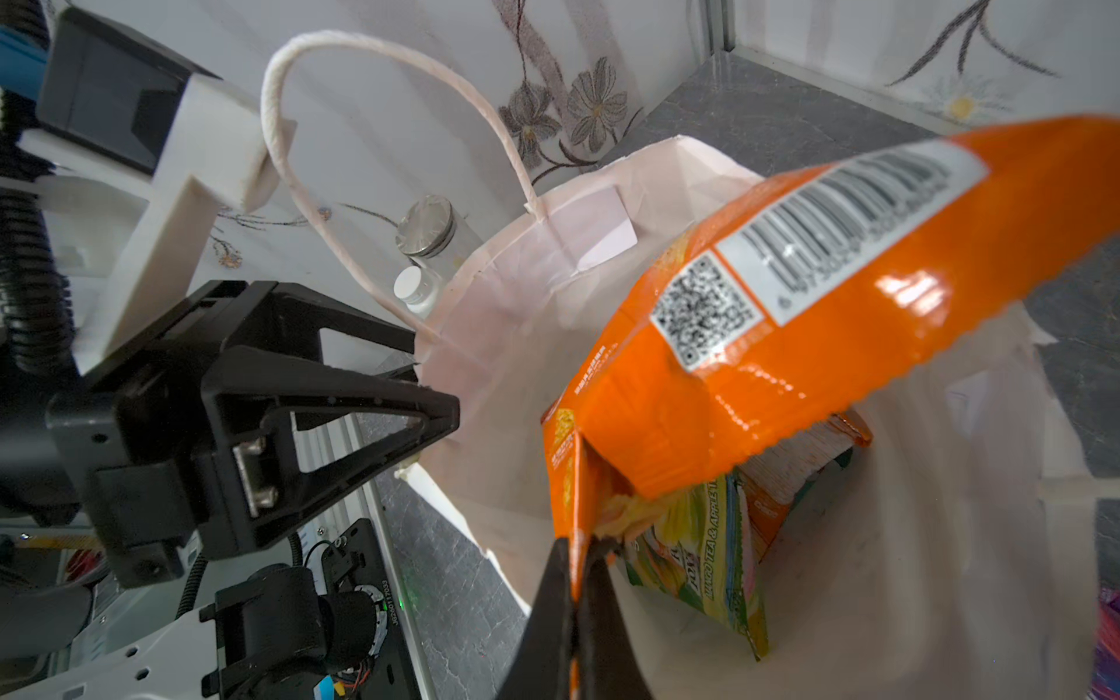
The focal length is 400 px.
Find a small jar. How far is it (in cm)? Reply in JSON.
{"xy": [437, 239], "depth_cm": 39.3}
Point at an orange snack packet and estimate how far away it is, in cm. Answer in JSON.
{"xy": [865, 256], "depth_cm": 5.9}
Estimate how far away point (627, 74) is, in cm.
55.4
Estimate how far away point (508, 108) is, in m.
0.497
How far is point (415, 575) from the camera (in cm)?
42.6
